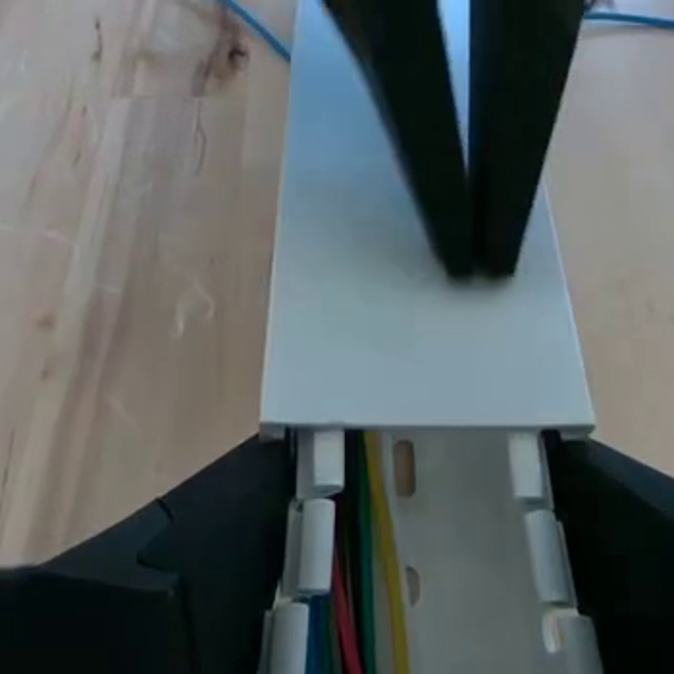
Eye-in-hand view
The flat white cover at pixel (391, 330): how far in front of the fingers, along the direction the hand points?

0.3 in

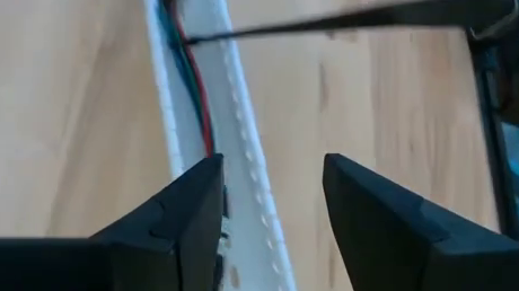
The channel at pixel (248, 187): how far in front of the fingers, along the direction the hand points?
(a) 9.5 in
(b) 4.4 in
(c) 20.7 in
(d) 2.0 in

b

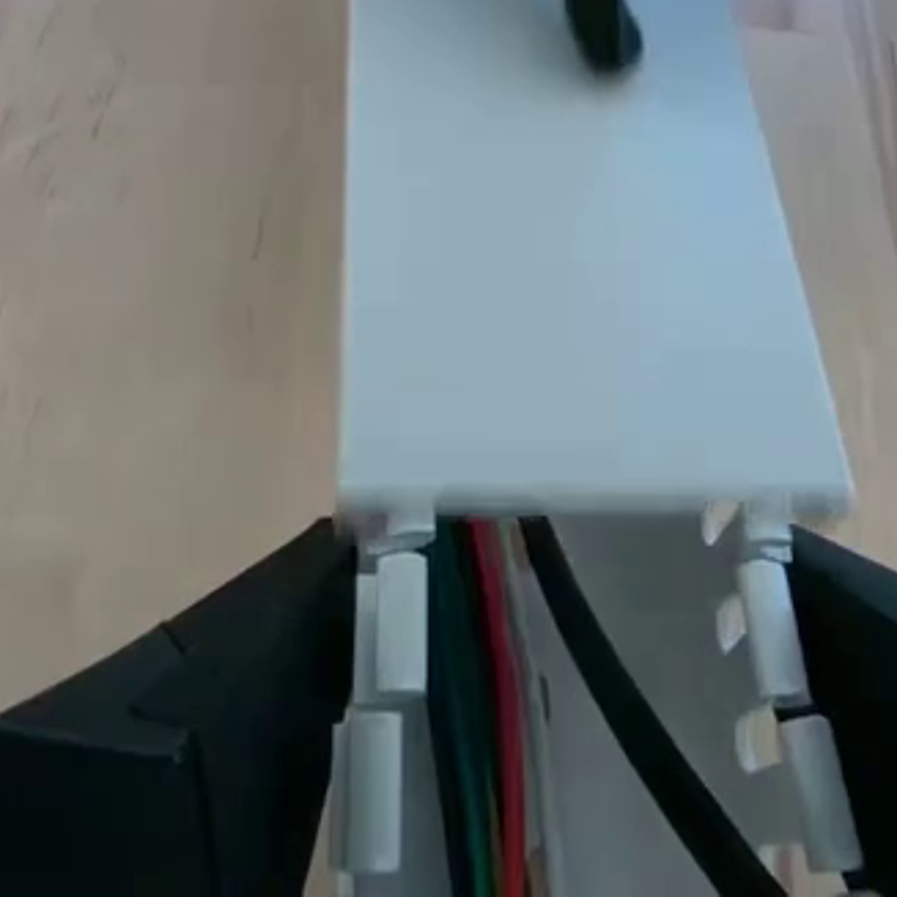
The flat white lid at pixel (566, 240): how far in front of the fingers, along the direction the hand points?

0.3 in

